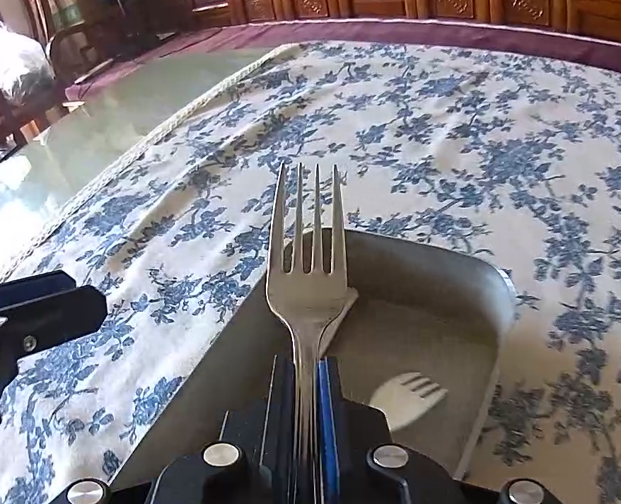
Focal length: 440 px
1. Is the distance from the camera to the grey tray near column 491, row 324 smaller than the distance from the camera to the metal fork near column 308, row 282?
No.
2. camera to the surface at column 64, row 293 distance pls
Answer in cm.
13.8 cm.
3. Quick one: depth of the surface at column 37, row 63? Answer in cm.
146.3 cm.
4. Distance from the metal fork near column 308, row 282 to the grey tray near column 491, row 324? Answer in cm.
12.0 cm.
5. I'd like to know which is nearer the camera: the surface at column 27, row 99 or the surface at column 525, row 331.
The surface at column 525, row 331.
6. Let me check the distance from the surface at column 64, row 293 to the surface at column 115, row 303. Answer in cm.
18.4 cm.
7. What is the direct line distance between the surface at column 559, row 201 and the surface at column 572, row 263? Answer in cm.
6.2 cm.
